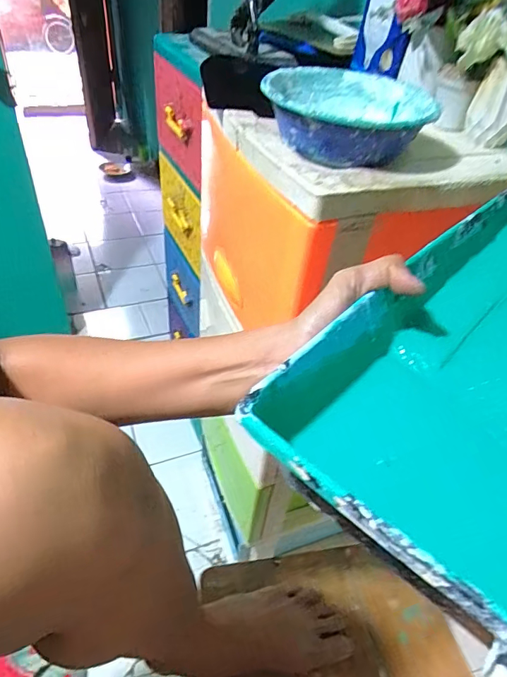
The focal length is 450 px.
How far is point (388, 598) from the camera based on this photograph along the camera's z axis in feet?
1.846

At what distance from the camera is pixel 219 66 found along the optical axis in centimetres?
62.5

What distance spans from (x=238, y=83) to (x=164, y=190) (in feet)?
1.819

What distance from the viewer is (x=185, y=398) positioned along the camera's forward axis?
0.956 ft

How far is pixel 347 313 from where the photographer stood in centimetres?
26.8

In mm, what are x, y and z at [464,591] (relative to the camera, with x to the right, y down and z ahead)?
(73, 87, 155)

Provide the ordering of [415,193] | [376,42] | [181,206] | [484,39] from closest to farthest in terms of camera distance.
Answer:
[415,193], [484,39], [376,42], [181,206]

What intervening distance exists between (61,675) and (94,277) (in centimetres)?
184.9

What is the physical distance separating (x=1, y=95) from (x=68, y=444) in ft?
4.963

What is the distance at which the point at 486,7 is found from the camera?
1.834 feet

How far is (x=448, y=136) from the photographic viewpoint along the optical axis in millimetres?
625

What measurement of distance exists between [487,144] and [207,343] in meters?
0.531

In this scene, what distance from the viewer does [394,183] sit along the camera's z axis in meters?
0.469

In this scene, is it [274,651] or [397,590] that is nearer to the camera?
[274,651]

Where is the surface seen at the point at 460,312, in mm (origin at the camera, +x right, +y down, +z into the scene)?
(147, -18, 323)

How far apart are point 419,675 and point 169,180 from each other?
1.073 m

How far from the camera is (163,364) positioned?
0.968 ft

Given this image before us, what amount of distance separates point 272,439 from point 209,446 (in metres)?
1.162

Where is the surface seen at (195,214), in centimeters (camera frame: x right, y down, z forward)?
(-13.2, -28.3, 103.4)

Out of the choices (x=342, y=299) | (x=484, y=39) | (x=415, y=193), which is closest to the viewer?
(x=342, y=299)

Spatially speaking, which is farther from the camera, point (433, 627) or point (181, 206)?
point (181, 206)

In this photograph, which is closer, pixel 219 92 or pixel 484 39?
pixel 484 39

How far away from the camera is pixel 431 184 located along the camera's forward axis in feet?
1.592
